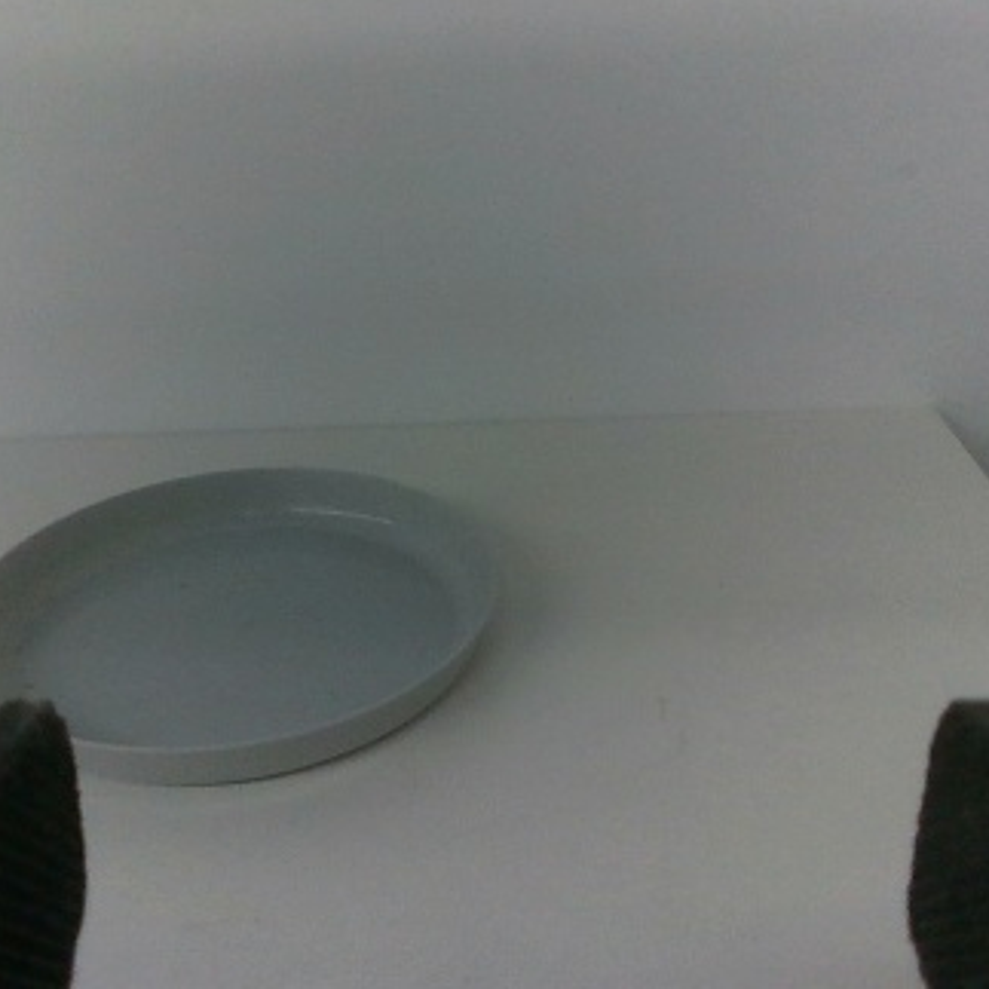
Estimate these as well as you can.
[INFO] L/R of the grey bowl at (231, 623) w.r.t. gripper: left
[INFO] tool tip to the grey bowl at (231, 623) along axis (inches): 13
